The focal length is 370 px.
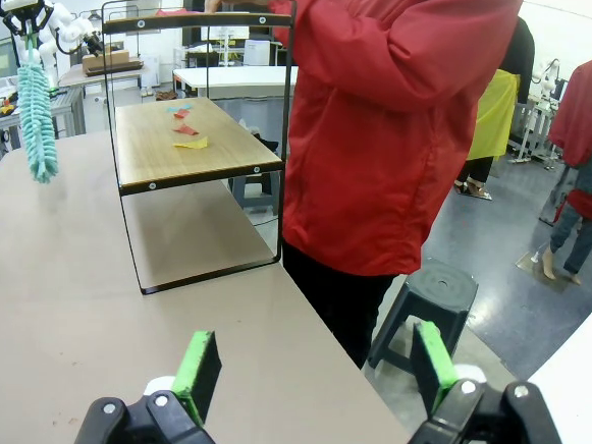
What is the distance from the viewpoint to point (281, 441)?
11.92 inches

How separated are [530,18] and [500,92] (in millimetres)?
2497

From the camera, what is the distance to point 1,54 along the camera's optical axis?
5.225 ft

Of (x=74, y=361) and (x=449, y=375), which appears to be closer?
(x=449, y=375)

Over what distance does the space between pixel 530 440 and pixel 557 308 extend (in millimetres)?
2035

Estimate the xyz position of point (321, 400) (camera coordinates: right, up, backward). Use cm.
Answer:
(2.6, -18.0, -34.4)

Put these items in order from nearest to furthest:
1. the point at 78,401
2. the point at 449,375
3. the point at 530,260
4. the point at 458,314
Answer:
the point at 449,375 < the point at 78,401 < the point at 458,314 < the point at 530,260

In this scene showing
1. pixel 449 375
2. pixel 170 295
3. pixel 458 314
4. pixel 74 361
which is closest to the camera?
pixel 449 375

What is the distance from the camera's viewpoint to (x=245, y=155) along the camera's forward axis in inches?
18.70

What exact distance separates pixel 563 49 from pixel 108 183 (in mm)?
4404

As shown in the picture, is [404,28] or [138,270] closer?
[404,28]

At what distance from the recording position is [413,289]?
119.2cm

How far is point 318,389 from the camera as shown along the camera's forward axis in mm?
357

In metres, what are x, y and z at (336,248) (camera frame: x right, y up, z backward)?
(0.069, -0.045, -0.621)

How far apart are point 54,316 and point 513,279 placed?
207.4 cm

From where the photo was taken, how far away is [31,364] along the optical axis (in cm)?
35.4

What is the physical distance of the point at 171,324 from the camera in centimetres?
43.5

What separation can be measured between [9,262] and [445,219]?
2.388 m

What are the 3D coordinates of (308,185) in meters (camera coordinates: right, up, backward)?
(0.020, 0.060, -0.613)

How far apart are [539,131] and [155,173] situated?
416.3 cm

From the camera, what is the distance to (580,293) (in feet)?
5.390

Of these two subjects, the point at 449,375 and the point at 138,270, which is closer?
the point at 449,375

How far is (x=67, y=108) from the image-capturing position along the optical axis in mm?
1632
